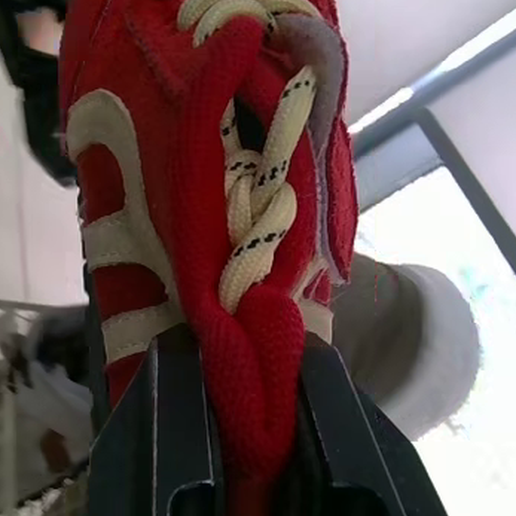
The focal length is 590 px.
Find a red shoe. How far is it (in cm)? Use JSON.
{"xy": [222, 204], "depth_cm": 8.1}
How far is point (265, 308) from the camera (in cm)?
7.4
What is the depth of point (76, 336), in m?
0.238
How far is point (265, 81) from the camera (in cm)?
8.7
